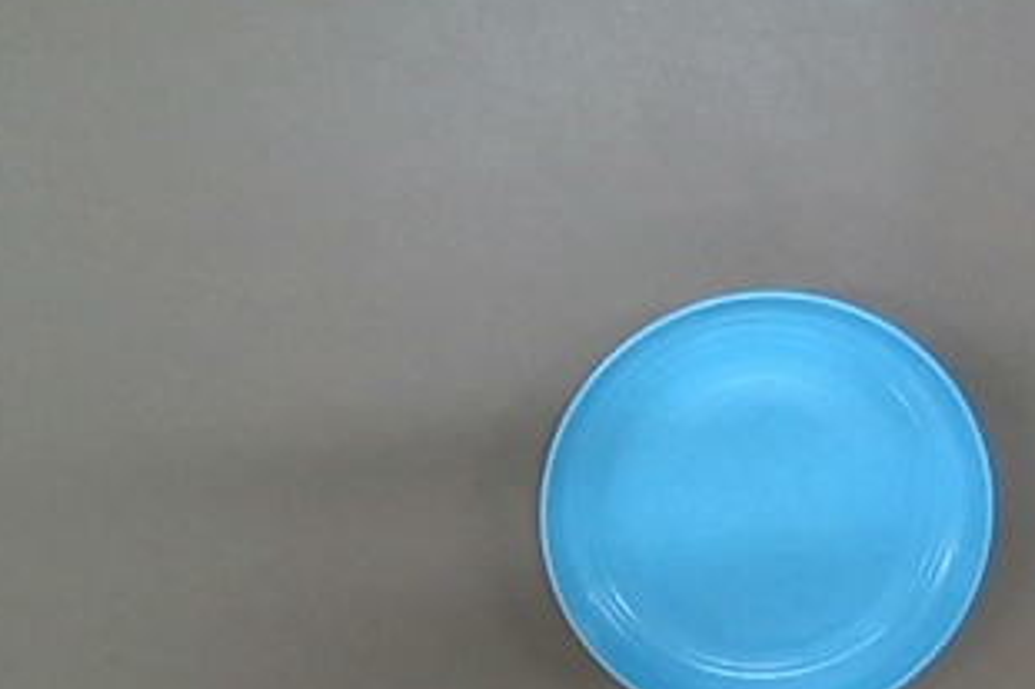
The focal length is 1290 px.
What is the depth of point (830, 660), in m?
0.585
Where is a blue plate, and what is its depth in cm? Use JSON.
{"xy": [770, 487], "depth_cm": 57.8}
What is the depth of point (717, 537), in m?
0.580
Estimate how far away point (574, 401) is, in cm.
57.5
